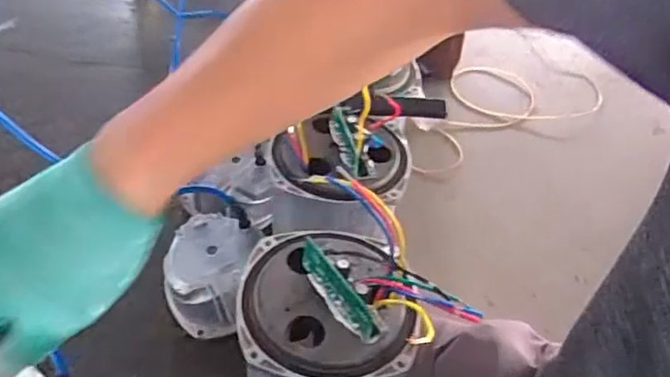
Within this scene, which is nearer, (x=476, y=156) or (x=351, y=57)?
(x=351, y=57)

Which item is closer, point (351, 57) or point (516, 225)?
point (351, 57)

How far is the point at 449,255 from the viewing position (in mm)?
2309

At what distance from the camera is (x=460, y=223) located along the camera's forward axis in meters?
2.321

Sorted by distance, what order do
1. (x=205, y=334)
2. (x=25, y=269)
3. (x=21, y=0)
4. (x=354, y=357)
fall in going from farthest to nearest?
(x=21, y=0) → (x=205, y=334) → (x=354, y=357) → (x=25, y=269)

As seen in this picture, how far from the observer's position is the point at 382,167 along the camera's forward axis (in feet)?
1.786

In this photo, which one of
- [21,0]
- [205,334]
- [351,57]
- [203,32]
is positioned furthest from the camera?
[21,0]

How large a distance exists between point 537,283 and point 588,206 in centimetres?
39.6

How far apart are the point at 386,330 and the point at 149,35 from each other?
0.906 metres

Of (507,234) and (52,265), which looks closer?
(52,265)

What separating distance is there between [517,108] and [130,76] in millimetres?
1838

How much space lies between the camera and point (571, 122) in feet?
8.354

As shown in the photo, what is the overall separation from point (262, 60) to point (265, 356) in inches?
7.97

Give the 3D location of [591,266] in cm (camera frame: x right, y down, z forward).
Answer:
(101.9, 31.0, 233.0)

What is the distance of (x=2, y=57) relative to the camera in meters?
1.030

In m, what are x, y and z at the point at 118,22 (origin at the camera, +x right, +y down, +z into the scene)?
(-0.426, -0.325, 1.137)

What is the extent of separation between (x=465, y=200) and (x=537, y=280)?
1.422ft

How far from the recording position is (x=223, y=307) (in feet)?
2.036

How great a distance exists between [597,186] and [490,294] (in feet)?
2.183

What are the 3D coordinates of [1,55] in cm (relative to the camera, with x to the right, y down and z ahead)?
(-59.6, -23.8, 103.0)

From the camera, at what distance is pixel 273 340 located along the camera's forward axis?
0.408 m

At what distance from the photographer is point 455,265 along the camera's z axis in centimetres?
231.9

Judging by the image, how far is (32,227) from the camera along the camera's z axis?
270 mm
